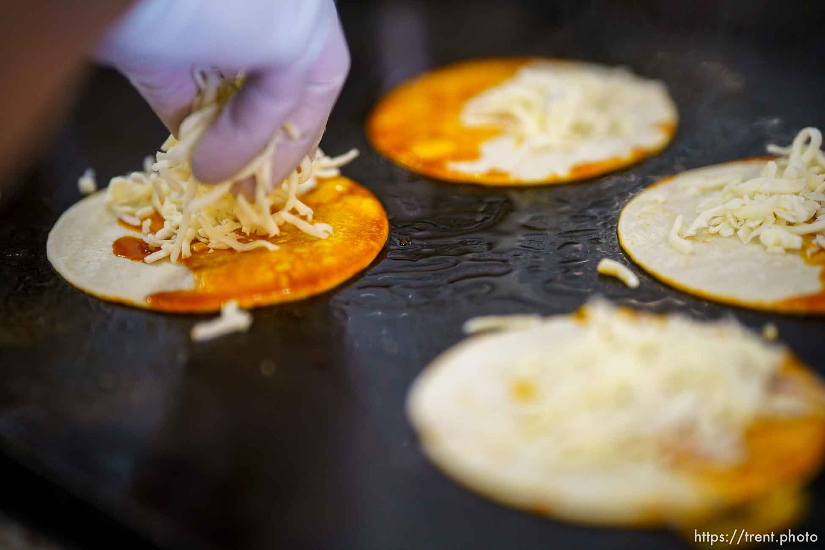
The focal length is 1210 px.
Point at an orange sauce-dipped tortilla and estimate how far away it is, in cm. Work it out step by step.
Pixel: (444, 134)
Endpoints: (369, 114), (659, 149)
Size in pixels = sqrt((659 - 369)**2 + (149 - 114)**2) = 292 px
Actual size ~ 12.7 cm
Depth = focal length * actual size / size in pixels = 1210 * 12.7 / 292 = 52.6 cm
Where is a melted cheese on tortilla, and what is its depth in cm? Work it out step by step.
Pixel: (614, 391)
Endpoints: (410, 401), (803, 401)
Size in pixels = 803 - 410 = 393 px
Actual size ~ 10.1 cm
Depth = focal length * actual size / size in pixels = 1210 * 10.1 / 393 = 31.1 cm
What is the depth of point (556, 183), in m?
0.460
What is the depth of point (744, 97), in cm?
52.2
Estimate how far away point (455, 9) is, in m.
0.685
